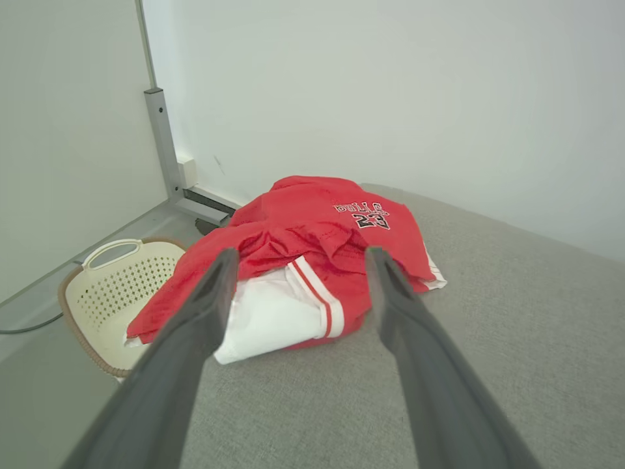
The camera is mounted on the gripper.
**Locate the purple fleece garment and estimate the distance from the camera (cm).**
I can't tell, because I don't see any purple fleece garment.

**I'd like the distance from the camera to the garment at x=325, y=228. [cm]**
28.5 cm

